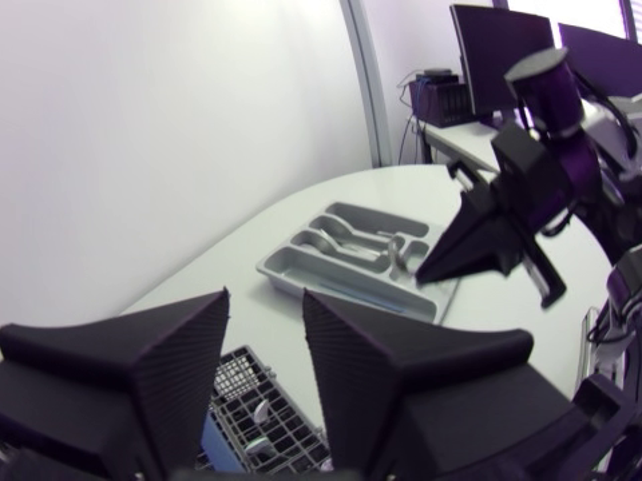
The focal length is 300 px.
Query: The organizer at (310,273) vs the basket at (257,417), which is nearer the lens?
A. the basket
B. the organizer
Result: A
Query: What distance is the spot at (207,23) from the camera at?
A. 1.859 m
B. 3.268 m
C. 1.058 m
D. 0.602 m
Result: D
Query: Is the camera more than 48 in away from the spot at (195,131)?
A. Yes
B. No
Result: B
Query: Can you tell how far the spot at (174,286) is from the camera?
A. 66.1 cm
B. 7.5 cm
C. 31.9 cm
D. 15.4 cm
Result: A
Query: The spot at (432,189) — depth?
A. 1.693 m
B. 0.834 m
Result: B
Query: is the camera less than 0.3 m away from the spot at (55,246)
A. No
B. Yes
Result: A
